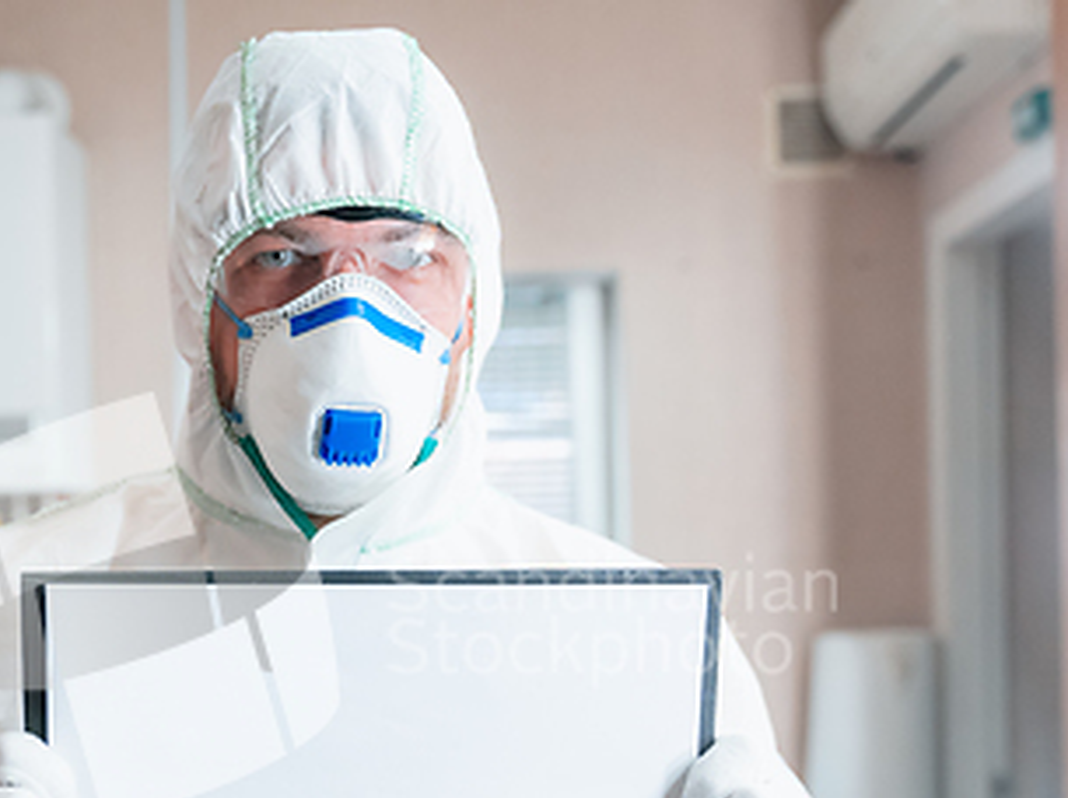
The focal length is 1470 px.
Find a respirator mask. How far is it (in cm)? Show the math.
Pixel: (341, 365)
Edges: (299, 523), (372, 243)
Span in pixels = sqrt((372 - 299)**2 + (523 - 243)**2) = 289 px
Real span ~ 15.1 cm
Depth = focal length * real span / span in pixels = 1470 * 15.1 / 289 = 76.8 cm
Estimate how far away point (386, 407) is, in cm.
76.6
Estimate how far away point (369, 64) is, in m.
0.81
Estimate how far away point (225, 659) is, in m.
0.71
